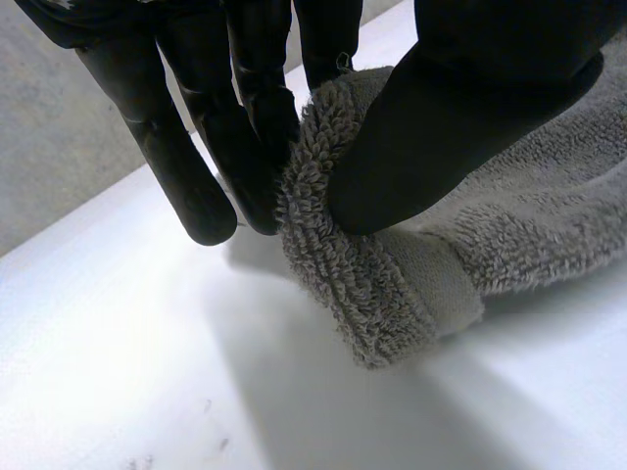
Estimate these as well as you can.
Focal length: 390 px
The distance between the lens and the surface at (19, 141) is 57 centimetres.
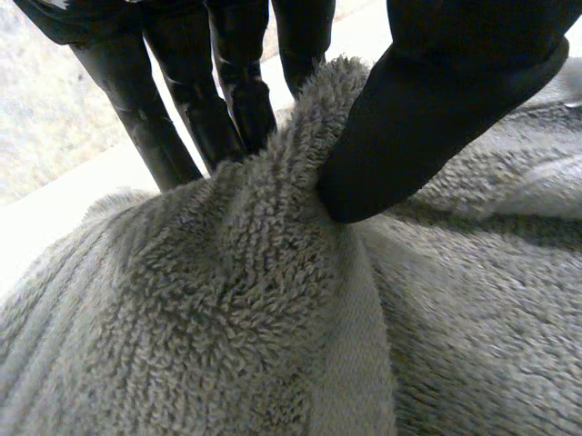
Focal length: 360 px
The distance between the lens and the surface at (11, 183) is 49 centimetres.
